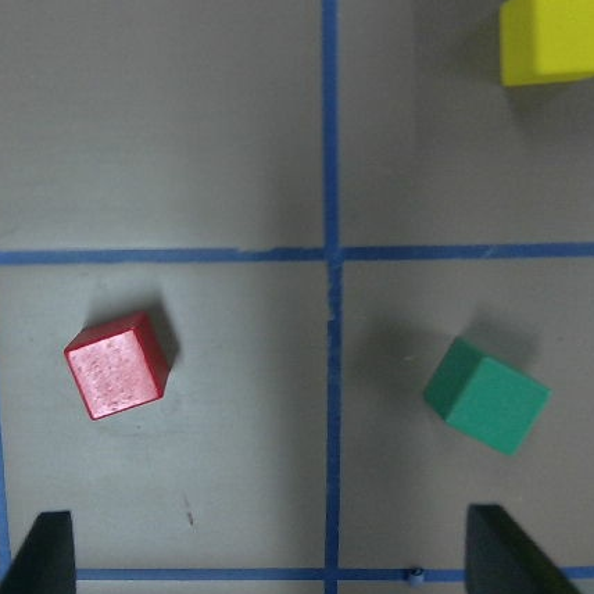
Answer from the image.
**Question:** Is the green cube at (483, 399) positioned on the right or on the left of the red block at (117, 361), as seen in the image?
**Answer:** right

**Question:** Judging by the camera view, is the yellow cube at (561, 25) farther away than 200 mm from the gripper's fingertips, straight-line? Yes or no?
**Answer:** yes

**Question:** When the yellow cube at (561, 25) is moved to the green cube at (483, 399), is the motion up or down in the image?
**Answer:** down

